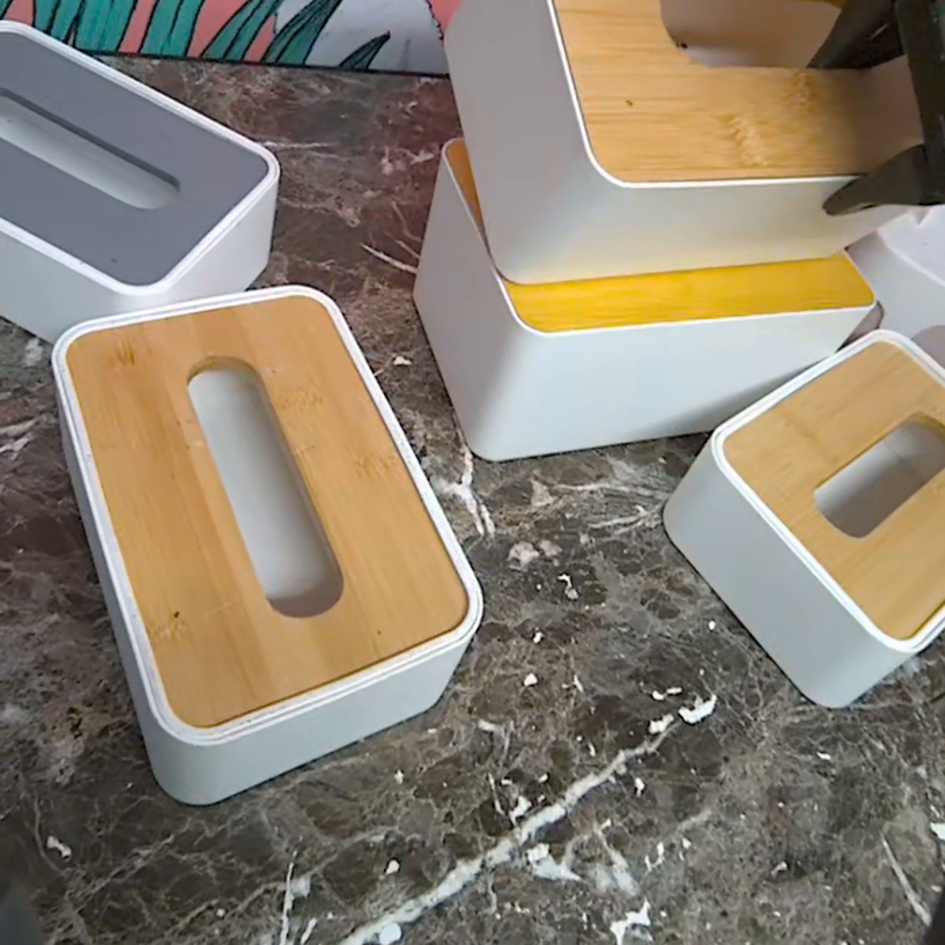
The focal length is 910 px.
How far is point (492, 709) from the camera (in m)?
0.38
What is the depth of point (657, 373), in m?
0.45
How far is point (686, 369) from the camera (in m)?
0.46
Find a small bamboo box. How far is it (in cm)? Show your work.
Location: (284, 573)
Edge pixels: (100, 576), (428, 486)
Span in pixels = √((428 − 100)² + (576 − 486)²) = 340 px
Real span ≈ 12.5 cm
Depth = focal length × real span ÷ span in pixels = 910 × 12.5 ÷ 340 = 33.5 cm
